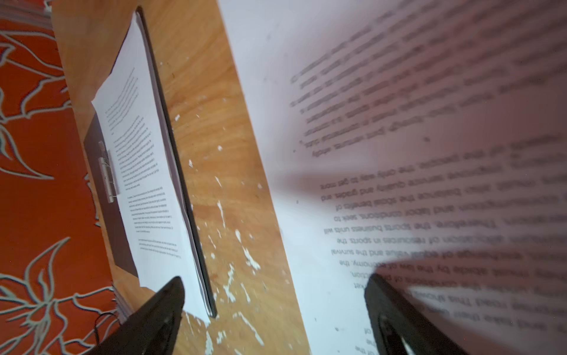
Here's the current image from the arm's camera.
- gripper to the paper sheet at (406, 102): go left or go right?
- Right, as far as I can tell.
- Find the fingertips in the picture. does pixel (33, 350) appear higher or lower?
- Pixel (33, 350) is lower in the picture.
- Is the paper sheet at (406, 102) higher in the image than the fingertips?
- Yes.
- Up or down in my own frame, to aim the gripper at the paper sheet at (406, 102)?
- Move up.
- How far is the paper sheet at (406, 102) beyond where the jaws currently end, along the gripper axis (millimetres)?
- That'd be 19 mm.
